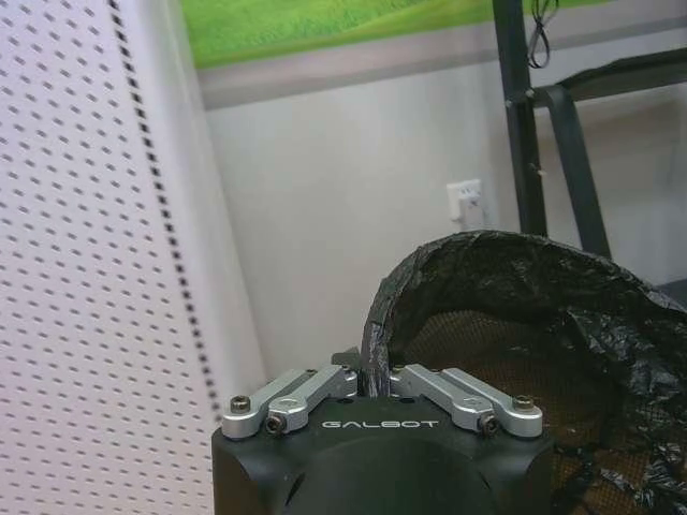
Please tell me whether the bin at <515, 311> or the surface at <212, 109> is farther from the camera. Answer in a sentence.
The surface at <212, 109> is more distant.
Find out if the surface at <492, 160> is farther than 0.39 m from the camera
Yep
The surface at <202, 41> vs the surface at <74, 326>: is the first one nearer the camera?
Nope
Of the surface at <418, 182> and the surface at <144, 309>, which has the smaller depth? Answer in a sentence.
Pretty sure it's the surface at <144, 309>.
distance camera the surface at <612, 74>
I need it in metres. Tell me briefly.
Estimated at 0.686 m.
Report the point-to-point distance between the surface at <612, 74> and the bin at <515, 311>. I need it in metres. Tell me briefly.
Around 0.611 m, point to point.
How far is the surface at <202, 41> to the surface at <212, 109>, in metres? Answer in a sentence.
The distance is about 0.139 m.
